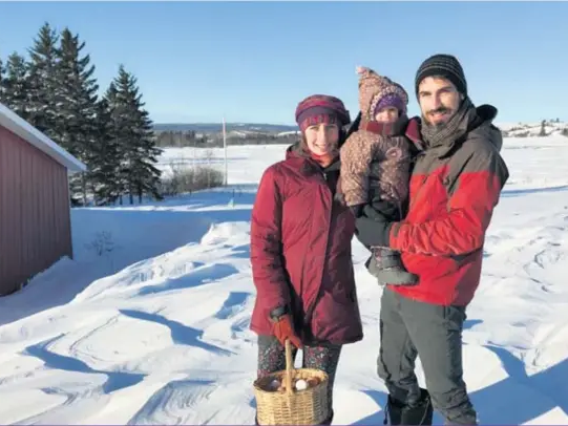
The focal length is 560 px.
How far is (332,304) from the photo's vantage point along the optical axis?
2.57 metres

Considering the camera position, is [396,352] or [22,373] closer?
[396,352]

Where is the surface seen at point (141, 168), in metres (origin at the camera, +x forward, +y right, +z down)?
(28.82, -7.23, -2.26)

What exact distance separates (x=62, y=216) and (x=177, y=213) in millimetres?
4877

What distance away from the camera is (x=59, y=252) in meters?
12.6

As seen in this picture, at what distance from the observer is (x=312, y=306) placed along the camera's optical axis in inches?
101

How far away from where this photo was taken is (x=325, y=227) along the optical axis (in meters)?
2.53

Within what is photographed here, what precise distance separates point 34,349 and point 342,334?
123 inches

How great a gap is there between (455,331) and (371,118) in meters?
1.01

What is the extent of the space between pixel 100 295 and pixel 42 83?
2184 centimetres

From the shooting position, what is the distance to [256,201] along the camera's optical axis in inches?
101

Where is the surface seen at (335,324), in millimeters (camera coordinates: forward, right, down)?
(2569, 236, 512)

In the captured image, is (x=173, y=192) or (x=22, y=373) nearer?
(x=22, y=373)

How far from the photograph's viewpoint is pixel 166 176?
3900 cm

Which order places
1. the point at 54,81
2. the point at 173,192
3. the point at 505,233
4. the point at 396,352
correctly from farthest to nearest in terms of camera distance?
the point at 173,192 → the point at 54,81 → the point at 505,233 → the point at 396,352

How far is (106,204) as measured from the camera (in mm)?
27874

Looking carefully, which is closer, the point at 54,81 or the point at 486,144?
the point at 486,144

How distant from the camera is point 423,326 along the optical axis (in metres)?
2.31

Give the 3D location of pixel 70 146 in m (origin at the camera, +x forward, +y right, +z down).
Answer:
(25.29, -9.43, -2.95)

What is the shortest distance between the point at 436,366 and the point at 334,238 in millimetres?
703

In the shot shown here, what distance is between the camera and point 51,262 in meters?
12.2

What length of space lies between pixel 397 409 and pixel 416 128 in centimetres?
131

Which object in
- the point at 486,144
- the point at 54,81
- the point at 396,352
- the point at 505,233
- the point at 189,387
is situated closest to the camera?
the point at 486,144
